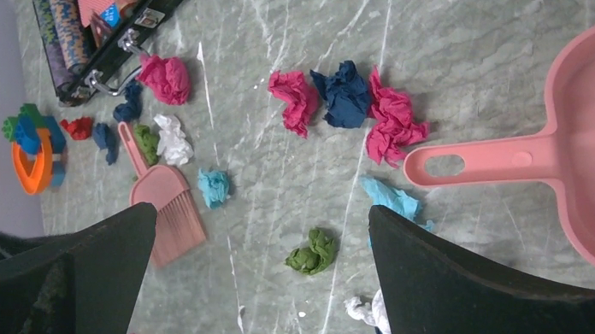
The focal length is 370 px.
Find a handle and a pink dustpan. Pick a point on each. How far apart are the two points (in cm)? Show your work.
Handle: at (515, 159), depth ≈ 21.5 cm
Pink dustpan: at (573, 156), depth ≈ 22.0 cm
Difference across the image ≈ 3.8 cm
Depth difference = 22.0 - 21.5 = 0.5 cm
Total distance = sqrt(difference across the image^2 + depth difference^2) = sqrt(3.8^2 + 0.5^2) = 3.8 cm
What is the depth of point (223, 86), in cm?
40.0
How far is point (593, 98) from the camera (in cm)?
21.6
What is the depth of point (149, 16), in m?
0.418
